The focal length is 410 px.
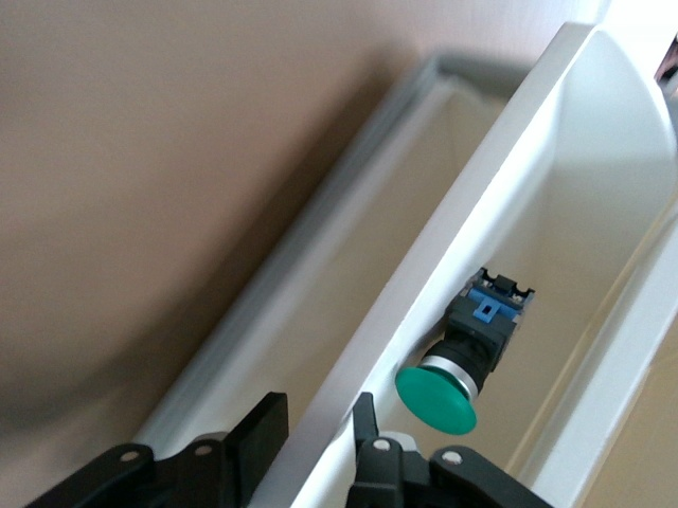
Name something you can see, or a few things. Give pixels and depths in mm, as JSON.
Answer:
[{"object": "green-capped button", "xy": [466, 360], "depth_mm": 174}]

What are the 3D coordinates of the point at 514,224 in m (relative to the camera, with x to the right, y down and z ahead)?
(0.099, -0.019, 0.235)

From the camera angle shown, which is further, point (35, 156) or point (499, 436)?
point (499, 436)

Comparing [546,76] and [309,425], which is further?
[546,76]

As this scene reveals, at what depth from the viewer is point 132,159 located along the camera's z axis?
5.42 inches

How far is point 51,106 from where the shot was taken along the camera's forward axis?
114 mm

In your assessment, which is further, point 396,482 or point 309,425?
point 309,425

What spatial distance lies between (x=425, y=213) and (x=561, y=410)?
0.410 feet

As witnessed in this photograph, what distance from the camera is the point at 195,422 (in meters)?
0.195

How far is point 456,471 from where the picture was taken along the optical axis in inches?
4.02

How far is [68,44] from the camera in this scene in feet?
0.363

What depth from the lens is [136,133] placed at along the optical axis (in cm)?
13.5

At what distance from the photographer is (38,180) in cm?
12.0

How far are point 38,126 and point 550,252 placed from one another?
0.926ft

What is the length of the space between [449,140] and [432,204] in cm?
3.8

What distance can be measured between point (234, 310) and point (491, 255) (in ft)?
0.458

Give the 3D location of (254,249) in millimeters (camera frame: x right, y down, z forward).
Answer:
(-43, -5, 203)

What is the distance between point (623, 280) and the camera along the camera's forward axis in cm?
19.6
